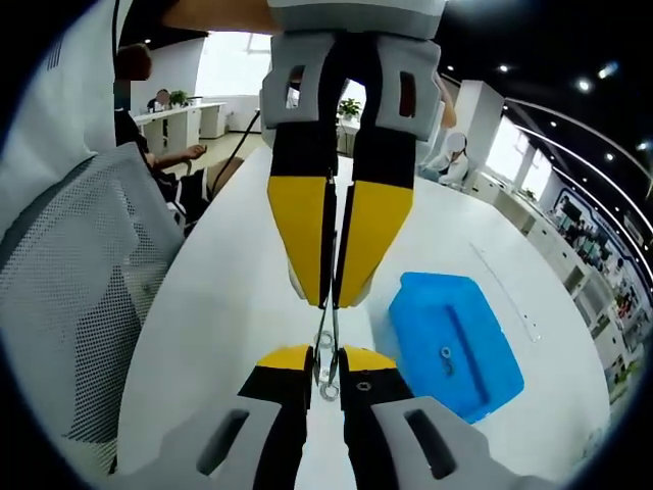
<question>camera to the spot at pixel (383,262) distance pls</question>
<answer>30.9 cm</answer>
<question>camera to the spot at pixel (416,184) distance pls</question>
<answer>70.1 cm</answer>
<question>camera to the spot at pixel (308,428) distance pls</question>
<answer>12.4 cm</answer>
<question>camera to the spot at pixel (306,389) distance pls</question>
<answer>7.0 cm</answer>
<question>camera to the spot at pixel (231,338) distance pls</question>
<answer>17.1 cm</answer>
